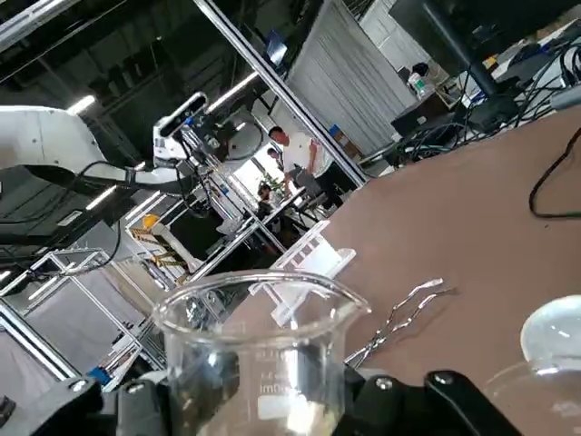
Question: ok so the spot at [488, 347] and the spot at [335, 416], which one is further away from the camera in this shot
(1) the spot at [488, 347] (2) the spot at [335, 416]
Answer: 1

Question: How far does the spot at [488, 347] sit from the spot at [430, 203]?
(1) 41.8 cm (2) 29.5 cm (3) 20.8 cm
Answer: 1

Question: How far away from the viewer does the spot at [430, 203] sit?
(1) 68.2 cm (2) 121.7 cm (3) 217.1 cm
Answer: 1

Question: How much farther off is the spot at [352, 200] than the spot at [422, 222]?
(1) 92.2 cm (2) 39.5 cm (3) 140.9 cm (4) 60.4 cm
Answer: 4

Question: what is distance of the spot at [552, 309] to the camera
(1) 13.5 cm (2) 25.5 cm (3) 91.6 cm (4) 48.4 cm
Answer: 2

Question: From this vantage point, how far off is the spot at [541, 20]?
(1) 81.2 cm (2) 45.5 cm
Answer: 1

